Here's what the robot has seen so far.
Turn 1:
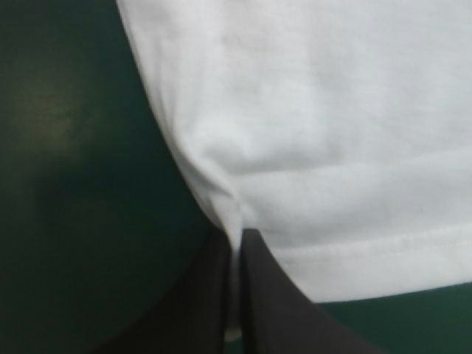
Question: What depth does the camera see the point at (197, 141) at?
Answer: Around 0.109 m

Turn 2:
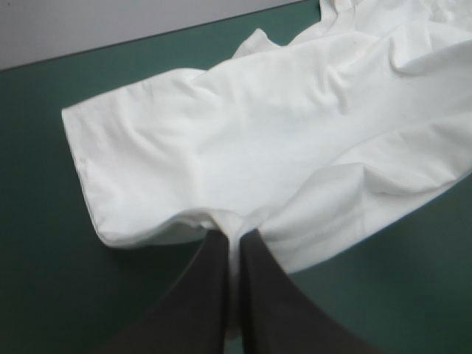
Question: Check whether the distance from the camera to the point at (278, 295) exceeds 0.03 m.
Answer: Yes

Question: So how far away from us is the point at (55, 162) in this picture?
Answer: Around 0.341 m

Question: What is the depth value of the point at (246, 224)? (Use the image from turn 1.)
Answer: Around 0.121 m

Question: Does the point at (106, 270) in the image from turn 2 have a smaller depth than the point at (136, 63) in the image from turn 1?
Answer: No

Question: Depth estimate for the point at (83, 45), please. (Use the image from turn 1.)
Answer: Around 0.099 m

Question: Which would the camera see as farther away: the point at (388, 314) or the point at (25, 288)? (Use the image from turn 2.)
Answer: The point at (388, 314)

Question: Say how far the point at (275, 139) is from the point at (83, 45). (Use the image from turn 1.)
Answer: Around 0.061 m

